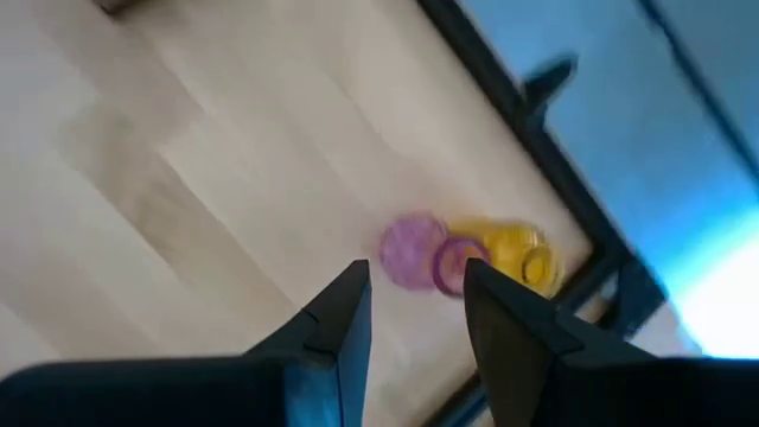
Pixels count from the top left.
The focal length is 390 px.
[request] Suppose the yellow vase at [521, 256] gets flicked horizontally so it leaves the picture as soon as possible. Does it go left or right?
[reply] right
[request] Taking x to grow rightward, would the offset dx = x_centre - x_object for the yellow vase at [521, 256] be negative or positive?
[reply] negative
